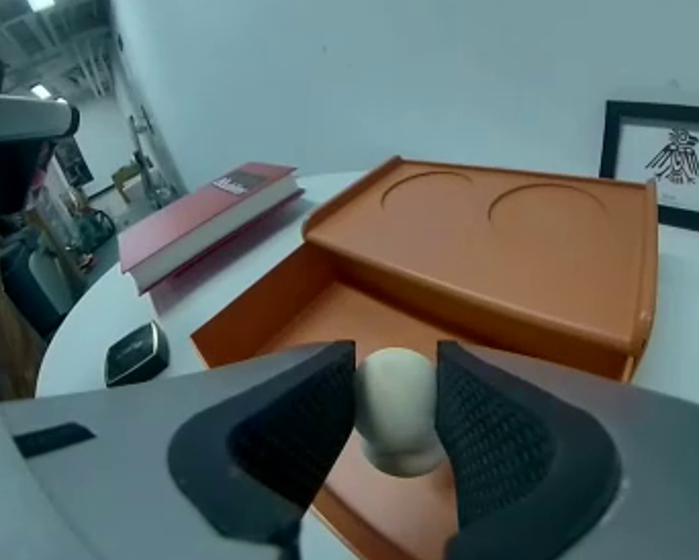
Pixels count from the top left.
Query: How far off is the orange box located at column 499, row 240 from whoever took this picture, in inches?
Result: 7.2
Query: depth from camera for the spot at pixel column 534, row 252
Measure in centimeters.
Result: 16.5
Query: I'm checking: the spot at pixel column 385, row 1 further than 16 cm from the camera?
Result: yes
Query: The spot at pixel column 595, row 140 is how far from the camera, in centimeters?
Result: 23.9
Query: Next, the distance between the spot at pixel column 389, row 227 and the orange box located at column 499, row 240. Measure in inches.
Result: 3.3
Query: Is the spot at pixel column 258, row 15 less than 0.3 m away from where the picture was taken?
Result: no
